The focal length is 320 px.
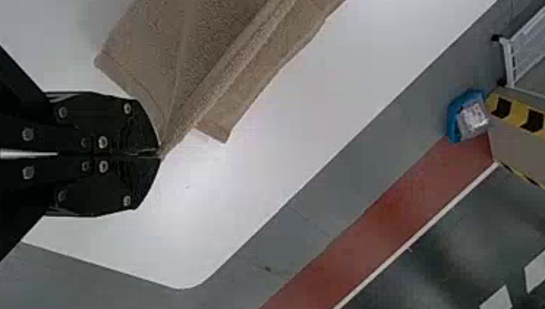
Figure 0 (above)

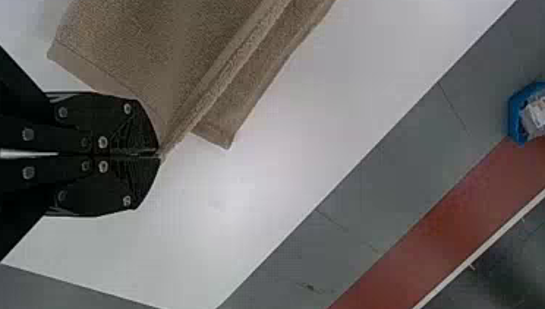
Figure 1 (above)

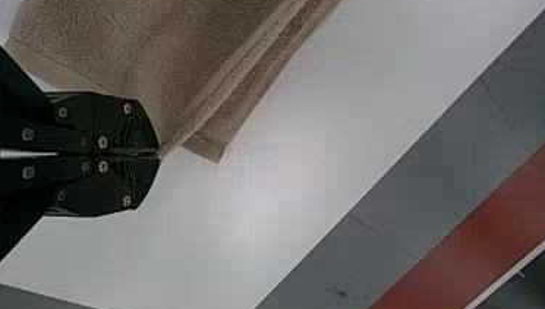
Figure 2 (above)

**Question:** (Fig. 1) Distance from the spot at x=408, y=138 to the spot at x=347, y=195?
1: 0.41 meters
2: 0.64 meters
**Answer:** 1

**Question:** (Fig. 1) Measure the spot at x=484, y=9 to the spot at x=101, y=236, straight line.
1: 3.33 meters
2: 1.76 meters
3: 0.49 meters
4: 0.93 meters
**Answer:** 3

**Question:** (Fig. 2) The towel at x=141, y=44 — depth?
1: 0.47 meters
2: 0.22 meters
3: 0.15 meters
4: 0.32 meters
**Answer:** 2

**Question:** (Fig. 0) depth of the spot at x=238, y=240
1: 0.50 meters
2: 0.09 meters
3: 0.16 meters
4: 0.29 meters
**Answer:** 1

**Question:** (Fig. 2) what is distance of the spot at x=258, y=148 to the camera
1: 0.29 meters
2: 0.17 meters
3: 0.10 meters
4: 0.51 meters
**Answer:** 1

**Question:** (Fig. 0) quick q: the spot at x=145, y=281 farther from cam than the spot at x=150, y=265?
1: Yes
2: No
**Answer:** 1

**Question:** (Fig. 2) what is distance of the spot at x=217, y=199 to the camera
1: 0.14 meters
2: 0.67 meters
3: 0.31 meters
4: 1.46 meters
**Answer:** 3

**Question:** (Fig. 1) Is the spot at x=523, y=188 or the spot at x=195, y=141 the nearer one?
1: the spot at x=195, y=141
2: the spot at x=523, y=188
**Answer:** 1

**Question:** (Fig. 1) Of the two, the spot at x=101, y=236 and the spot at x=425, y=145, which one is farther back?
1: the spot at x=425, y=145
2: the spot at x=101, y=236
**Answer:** 1

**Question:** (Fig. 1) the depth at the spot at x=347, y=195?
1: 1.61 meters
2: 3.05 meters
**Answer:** 1

